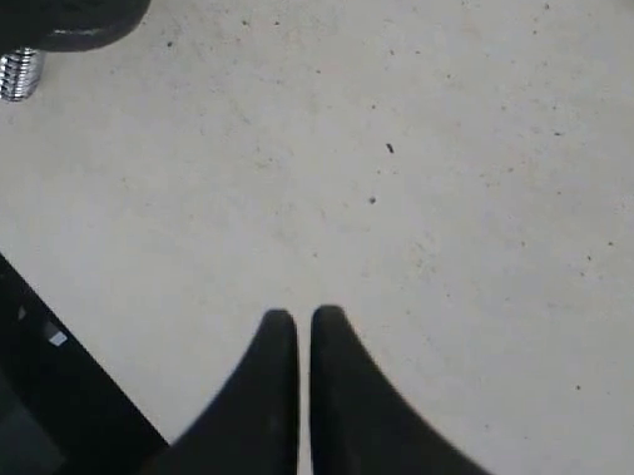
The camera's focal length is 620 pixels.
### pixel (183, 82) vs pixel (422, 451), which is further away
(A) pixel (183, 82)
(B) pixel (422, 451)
A

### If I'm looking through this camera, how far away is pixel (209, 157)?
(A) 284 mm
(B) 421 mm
A

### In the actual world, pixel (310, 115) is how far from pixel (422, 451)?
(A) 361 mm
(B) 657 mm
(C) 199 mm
C

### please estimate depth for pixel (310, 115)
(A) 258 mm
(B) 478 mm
A

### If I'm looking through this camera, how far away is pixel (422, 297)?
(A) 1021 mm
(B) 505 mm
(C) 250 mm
C

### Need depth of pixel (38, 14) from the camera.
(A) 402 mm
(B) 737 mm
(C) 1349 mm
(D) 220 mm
D

